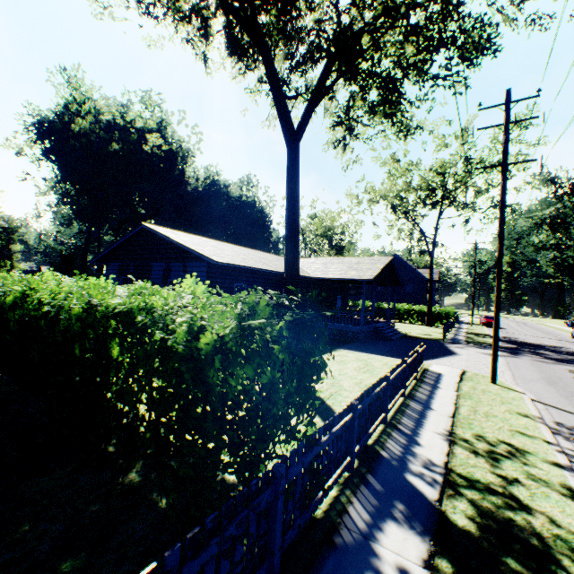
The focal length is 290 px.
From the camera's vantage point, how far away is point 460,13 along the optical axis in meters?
9.91

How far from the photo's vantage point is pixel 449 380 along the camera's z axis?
454 inches

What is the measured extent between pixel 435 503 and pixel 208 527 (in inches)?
153

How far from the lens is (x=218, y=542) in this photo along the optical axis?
8.10 ft

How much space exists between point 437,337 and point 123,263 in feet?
84.5

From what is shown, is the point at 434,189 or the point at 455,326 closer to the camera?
the point at 434,189

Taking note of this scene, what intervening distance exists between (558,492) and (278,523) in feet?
17.0

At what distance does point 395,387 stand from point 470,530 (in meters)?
4.69

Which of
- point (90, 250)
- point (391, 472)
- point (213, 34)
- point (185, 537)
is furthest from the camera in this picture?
point (90, 250)

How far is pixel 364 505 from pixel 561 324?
8035cm

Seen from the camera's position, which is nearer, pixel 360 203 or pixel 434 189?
pixel 434 189

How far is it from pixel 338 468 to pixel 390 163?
105 ft

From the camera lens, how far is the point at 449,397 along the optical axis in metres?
9.50

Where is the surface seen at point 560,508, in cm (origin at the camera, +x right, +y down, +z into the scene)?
(433, 352, 455)

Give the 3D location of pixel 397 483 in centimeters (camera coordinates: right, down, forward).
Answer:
(190, 338, 492)

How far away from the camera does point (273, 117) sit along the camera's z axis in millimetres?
21266

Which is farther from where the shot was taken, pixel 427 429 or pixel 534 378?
pixel 534 378

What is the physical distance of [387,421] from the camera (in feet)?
24.5

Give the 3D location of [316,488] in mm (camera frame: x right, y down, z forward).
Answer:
(409, 2825, 4027)

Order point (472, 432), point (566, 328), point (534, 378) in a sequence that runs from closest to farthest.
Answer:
point (472, 432) → point (534, 378) → point (566, 328)

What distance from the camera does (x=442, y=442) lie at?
254 inches

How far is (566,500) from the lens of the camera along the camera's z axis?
15.7ft

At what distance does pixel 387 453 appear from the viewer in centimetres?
587
